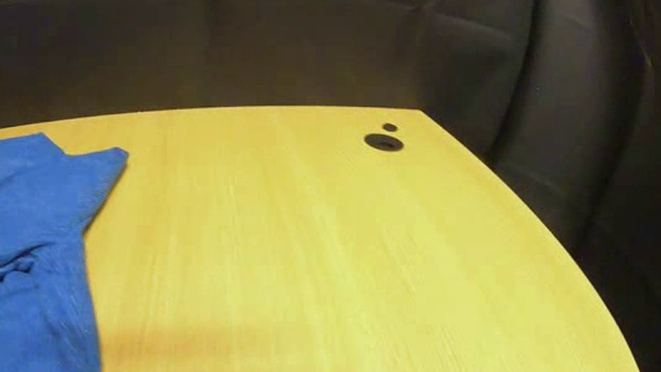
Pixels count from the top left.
> Distance from camera to the spot at 400,55: does it exceed 30 cm?
yes
> I want to know how far the spot at 106,223 is from the camera.
In camera coordinates, the spot at 106,223 has a depth of 32.9 cm.
> distance from camera to the spot at 146,44?
The spot at 146,44 is at a depth of 49.2 cm.
